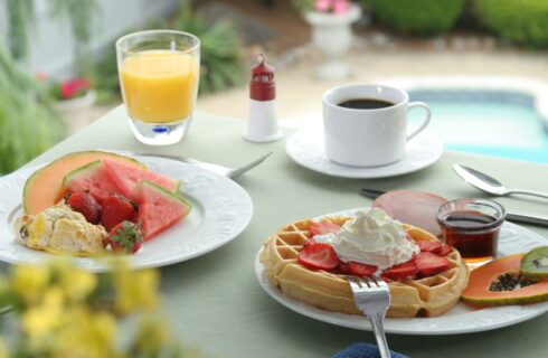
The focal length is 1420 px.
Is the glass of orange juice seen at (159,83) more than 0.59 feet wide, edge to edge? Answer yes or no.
No.
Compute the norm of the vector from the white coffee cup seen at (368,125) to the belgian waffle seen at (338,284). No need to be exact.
1 foot.
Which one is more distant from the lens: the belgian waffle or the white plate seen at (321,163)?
The white plate.
